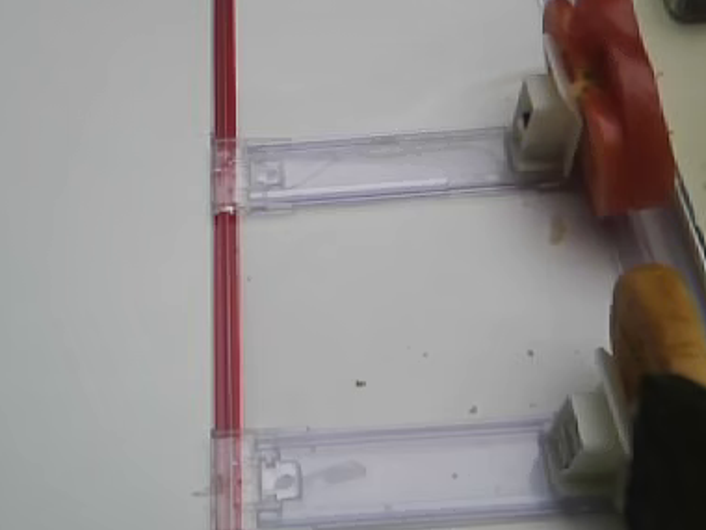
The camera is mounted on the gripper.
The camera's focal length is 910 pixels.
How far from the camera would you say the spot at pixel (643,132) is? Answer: Roughly 32.3 centimeters
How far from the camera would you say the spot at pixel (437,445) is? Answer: Roughly 33.0 centimeters
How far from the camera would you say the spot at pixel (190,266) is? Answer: Roughly 36.8 centimeters
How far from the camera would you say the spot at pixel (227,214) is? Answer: Roughly 37.9 centimeters
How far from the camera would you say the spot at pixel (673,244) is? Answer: Roughly 36.3 centimeters
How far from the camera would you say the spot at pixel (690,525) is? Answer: Roughly 10.9 centimeters
